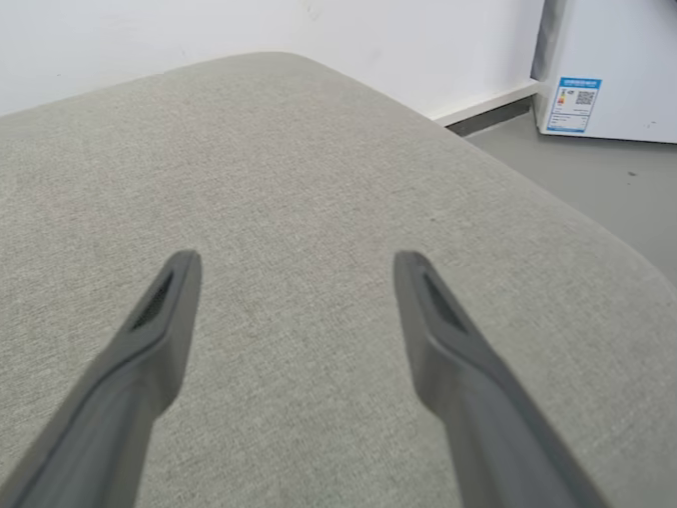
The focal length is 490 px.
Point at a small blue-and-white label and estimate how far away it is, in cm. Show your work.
Position in the image: (577, 90)
Opposite edges: (566, 132), (580, 78)
Span in the image = √((580 − 566)² + (132 − 78)²) = 56 px
Physical span ≈ 9.9 cm
Distance from the camera = focal length × physical span / span in the image = 490 × 9.9 / 56 = 86.6 cm
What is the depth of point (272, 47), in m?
0.720
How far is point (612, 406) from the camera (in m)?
0.209
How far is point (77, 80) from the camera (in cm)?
63.0
